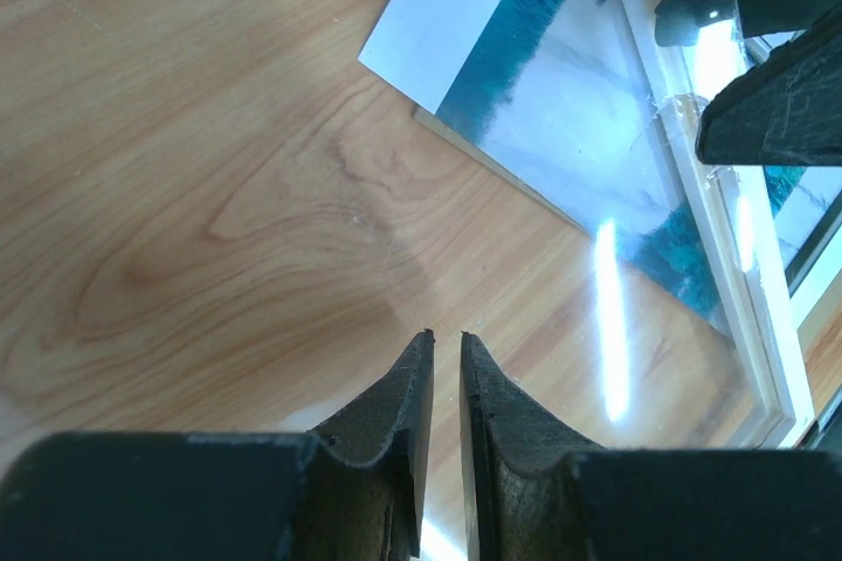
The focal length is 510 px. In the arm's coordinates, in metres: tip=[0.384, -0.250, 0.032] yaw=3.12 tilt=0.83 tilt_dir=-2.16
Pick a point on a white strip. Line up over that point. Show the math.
White strip: at (425, 34)
Going straight down, the gripper lands at: (410, 324)
Offset right in the picture ~ 0.001 m
Offset up in the picture ~ 0.089 m
Picture right, in the arm's axes = (cos(yaw), sin(yaw)) = (cos(3.12), sin(3.12)) = (-1.000, 0.022)
Picture up, in the arm's axes = (-sin(yaw), cos(yaw)) = (-0.022, -1.000)
Move = offset right * picture right + offset up * picture up = 0.001 * (-1.000, 0.022) + 0.089 * (-0.022, -1.000) = (-0.003, -0.089) m
New position = tip + move = (0.384, -0.250) + (-0.003, -0.089) = (0.381, -0.339) m
Length of the move = sqrt((-0.003)**2 + (-0.089)**2) = 0.089 m
Lined up before the move (within 0.02 m)? 0.089 >= 0.02, so no
